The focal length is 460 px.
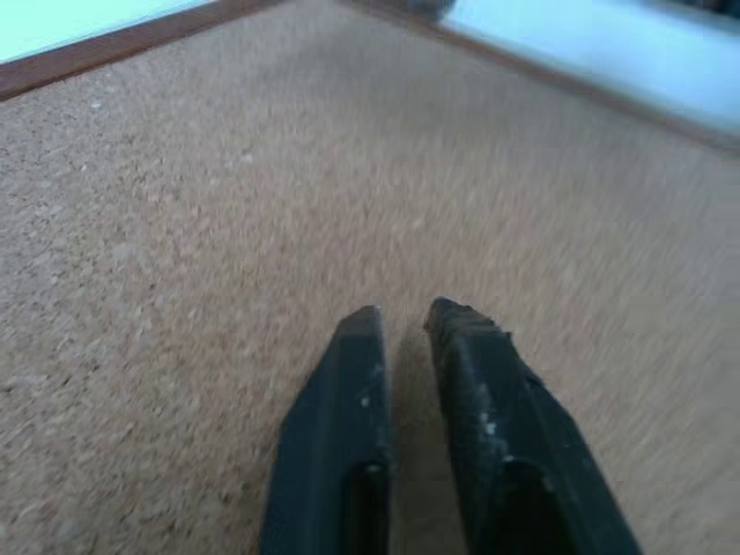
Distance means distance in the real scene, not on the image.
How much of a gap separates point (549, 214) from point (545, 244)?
0.018m

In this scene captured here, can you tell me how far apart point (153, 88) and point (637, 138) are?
21.5 centimetres

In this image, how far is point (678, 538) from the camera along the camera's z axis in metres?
0.096

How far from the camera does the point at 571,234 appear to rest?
158mm

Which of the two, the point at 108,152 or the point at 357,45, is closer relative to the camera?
the point at 108,152

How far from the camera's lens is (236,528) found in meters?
0.083

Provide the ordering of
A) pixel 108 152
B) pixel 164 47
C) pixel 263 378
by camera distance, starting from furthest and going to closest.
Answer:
pixel 164 47
pixel 108 152
pixel 263 378

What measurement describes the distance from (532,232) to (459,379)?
0.311 ft

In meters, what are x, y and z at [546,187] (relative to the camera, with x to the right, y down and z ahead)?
(0.067, -0.035, 0.174)

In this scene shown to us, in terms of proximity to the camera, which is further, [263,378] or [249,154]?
[249,154]

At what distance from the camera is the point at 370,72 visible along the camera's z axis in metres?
0.211

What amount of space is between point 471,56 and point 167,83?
0.518 ft

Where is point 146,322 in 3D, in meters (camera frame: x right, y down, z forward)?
(-0.052, 0.010, 0.106)

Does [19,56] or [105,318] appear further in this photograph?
[19,56]

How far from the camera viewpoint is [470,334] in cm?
7.9

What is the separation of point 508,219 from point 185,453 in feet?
0.396

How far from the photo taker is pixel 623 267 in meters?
0.151

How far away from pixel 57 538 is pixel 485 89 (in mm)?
227

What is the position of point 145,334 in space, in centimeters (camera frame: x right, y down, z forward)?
(-5.1, 1.3, 10.4)

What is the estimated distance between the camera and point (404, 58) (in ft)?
0.747

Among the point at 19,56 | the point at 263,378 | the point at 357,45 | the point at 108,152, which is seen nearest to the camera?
the point at 263,378

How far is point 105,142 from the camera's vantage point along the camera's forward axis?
14.5 centimetres

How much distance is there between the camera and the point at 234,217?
0.133 metres
